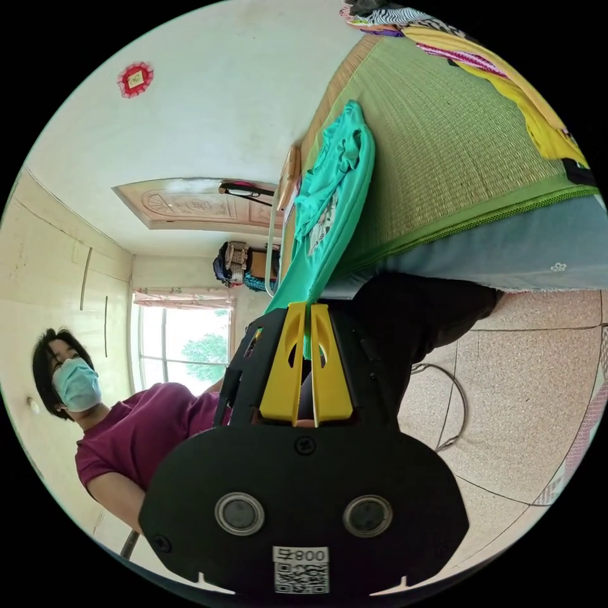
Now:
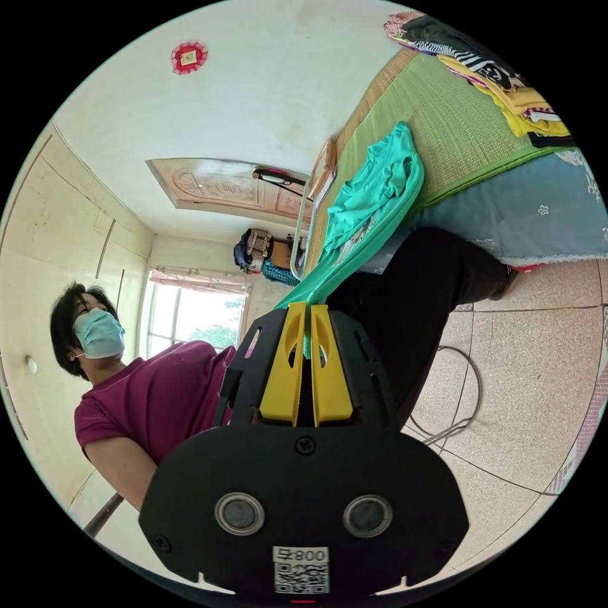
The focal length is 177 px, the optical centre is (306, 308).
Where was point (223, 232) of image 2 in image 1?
[201, 247]
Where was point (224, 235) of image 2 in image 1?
[202, 250]
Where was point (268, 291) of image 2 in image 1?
[252, 302]
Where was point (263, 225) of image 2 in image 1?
[239, 236]
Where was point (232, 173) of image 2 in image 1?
[199, 190]
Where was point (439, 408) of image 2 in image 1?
[426, 424]
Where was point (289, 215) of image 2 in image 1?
[263, 224]
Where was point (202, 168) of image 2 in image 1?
[168, 188]
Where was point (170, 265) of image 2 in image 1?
[152, 285]
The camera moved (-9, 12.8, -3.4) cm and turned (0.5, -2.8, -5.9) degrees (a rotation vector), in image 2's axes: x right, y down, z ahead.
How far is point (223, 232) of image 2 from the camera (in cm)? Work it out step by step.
Match in image 1: (201, 247)
Lens distortion: too large to triangulate
Depth by eye ≈ 242.4 cm
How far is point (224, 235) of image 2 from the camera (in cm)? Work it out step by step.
Match in image 1: (202, 250)
Lens distortion: too large to triangulate
Depth by eye ≈ 249.7 cm
